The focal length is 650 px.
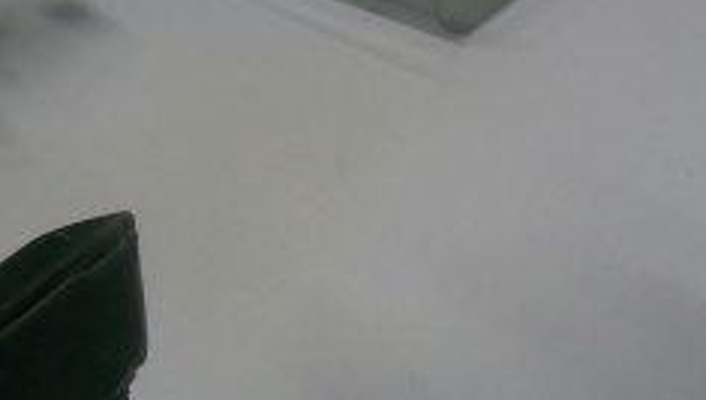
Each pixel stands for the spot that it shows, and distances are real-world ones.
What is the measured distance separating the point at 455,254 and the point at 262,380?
2.73 inches

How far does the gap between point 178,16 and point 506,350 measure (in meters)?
0.290

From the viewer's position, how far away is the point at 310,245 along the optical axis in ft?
0.736

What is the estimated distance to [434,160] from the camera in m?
0.236

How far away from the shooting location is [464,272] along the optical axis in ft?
0.650

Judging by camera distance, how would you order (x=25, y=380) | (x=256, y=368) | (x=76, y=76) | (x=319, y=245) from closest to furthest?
(x=25, y=380) → (x=256, y=368) → (x=319, y=245) → (x=76, y=76)

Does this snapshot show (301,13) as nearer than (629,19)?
No

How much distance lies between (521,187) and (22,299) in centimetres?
17.2

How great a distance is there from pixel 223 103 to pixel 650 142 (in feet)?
0.604

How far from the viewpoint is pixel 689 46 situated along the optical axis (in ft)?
0.783

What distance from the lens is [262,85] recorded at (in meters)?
0.304

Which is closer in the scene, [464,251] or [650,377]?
[650,377]

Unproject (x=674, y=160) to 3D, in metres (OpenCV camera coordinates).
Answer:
(0.103, -0.013, 0.203)

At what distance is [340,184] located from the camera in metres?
0.241

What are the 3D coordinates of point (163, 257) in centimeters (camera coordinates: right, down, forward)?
(-6.9, 2.1, 24.2)

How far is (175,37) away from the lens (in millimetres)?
365

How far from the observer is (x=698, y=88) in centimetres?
22.3

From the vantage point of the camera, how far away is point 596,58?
0.250 metres

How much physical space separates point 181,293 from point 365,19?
16.6 centimetres

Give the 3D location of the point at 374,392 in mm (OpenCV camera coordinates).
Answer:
(6, 53, 179)

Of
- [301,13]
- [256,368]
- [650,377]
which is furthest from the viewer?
[301,13]

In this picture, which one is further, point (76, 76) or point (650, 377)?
point (76, 76)

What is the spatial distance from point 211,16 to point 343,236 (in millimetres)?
201
